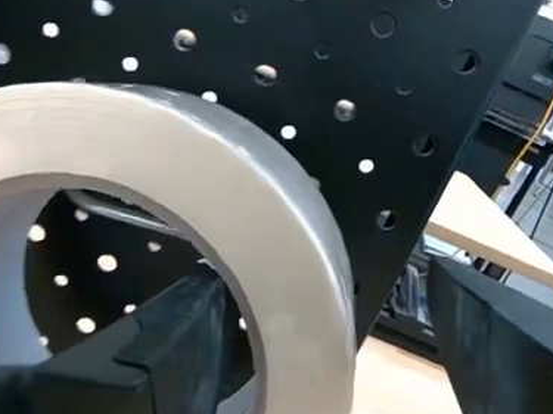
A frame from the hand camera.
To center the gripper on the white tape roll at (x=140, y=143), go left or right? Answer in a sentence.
The lateral correction needed for the white tape roll at (x=140, y=143) is to the left.
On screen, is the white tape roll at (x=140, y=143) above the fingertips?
Yes.
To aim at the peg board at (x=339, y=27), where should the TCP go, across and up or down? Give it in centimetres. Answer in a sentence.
Along its own axes, the gripper should go toward the peg board by 0.3 cm right and 5.1 cm up.
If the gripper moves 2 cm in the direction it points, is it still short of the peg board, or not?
yes
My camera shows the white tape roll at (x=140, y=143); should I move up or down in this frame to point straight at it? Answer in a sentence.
In the gripper's camera frame, the direction toward the white tape roll at (x=140, y=143) is up.
